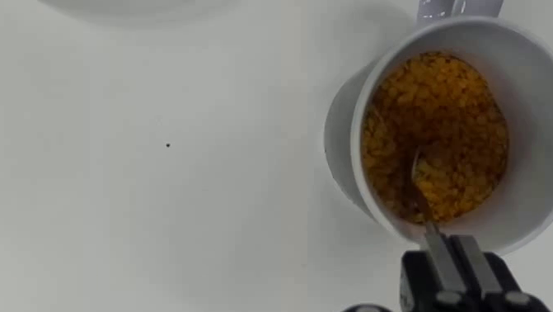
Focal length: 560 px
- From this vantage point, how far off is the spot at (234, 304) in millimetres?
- 300 mm
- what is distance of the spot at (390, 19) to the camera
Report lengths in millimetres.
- 297 mm
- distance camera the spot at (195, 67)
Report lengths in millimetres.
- 295 mm
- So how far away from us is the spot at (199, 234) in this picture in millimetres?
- 298 mm
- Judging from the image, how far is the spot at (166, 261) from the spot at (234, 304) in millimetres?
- 42 mm
